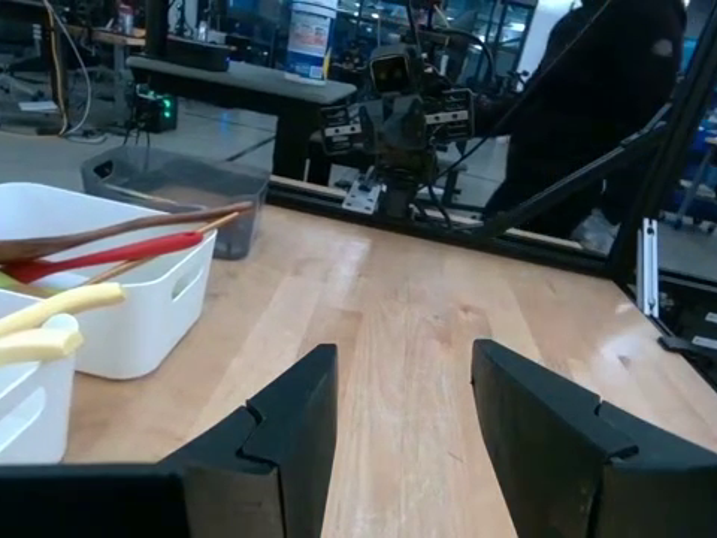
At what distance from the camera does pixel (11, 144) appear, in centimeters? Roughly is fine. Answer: 365 cm
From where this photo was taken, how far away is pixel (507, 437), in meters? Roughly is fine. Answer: 0.09 m
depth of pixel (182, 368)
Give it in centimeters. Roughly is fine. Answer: 37 cm
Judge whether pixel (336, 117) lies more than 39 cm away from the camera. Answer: yes
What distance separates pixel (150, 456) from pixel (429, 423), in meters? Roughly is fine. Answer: 0.19 m
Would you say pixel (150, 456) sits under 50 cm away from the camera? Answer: yes
